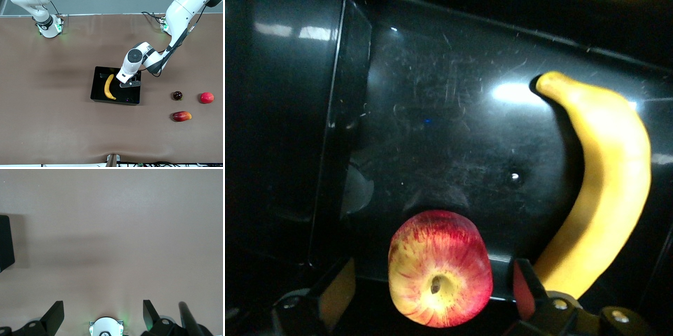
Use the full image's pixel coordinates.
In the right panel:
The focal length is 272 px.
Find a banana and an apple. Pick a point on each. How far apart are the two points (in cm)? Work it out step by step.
Banana: at (603, 188), depth ≈ 18.5 cm
Apple: at (439, 269), depth ≈ 15.8 cm
Difference across the image ≈ 12.0 cm
Depth difference = 18.5 − 15.8 = 2.7 cm
Total distance = √(difference across the image² + depth difference²) = √(12.0² + 2.7²) = 12.3 cm
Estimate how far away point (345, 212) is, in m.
0.214
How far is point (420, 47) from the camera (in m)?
0.193
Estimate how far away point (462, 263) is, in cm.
16.1
